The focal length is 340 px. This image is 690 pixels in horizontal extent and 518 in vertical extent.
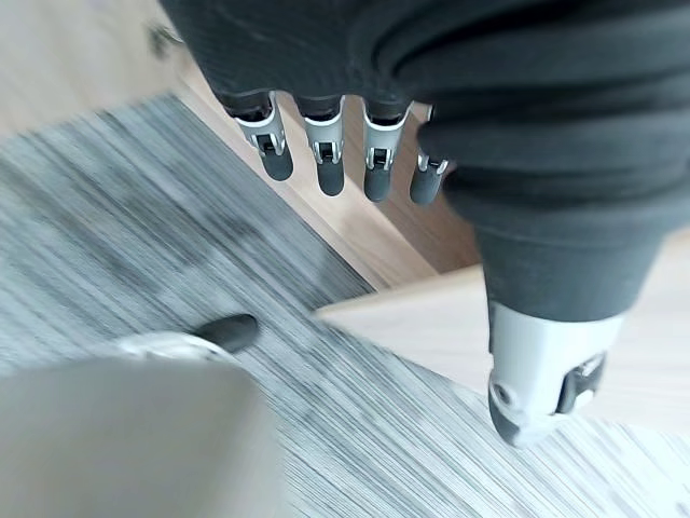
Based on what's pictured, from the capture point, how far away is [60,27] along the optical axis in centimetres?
36.5

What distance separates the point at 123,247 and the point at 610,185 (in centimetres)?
64.3

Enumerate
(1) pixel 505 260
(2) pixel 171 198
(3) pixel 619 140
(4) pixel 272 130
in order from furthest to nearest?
(2) pixel 171 198 > (4) pixel 272 130 > (1) pixel 505 260 > (3) pixel 619 140

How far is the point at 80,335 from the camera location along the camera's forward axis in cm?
50.9

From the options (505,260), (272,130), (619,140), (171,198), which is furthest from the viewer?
(171,198)

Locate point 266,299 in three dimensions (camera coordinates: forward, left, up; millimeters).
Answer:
(625, 160, -39)

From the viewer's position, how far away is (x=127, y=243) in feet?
1.801

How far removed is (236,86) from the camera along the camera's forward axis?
8.2cm

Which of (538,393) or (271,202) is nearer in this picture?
(538,393)

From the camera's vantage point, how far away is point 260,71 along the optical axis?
0.073 metres

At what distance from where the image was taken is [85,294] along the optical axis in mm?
518

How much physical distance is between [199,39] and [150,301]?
22.60 inches

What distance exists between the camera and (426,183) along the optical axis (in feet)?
0.540

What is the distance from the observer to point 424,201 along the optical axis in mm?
178

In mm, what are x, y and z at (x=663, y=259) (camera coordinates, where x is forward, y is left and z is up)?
(178, -163, 10)

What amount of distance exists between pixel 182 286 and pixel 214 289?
49mm

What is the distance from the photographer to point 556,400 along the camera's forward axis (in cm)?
7.6

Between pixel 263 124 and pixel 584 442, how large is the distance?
1133 mm

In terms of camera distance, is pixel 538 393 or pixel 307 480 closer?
pixel 538 393

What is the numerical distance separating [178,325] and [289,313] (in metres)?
0.186

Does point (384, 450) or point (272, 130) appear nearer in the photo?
point (272, 130)

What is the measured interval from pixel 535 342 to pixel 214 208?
0.628 meters

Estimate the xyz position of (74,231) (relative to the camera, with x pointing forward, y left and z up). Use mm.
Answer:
(522, 429, 73)
